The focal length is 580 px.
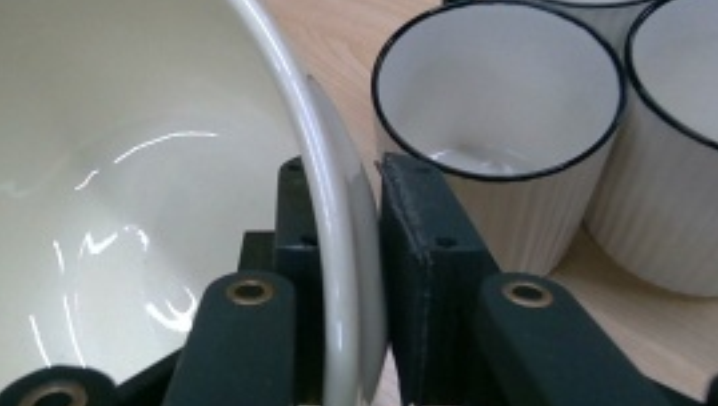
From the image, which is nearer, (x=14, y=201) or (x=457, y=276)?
(x=457, y=276)

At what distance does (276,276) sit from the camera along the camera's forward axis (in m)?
0.072

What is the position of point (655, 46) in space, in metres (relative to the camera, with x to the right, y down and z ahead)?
(0.111, -0.059, 0.224)

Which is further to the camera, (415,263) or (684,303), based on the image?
(684,303)

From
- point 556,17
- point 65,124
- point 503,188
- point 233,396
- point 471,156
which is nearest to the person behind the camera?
point 233,396

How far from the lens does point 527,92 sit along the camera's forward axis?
0.811ft

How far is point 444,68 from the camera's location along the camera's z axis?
24.7 centimetres

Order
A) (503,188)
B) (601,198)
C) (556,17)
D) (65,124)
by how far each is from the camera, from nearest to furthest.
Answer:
(65,124) → (503,188) → (556,17) → (601,198)

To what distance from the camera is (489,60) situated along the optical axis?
9.61 inches

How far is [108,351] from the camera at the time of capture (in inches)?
6.68

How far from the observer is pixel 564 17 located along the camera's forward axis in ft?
0.719

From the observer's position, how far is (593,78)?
0.214 metres

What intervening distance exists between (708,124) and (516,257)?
10.1 cm

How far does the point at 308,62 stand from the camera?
0.360 metres

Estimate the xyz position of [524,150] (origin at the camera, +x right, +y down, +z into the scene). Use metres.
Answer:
(0.075, -0.024, 0.274)

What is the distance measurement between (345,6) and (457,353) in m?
0.344

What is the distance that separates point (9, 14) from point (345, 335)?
12.2cm

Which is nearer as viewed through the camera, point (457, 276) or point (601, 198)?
point (457, 276)

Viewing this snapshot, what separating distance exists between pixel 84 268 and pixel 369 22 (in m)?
0.261

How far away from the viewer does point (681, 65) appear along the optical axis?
0.235 m

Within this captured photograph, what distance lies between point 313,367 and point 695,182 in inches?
6.66

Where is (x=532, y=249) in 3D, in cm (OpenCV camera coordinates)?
(6.5, 1.7, 22.9)

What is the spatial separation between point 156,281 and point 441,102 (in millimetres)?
149
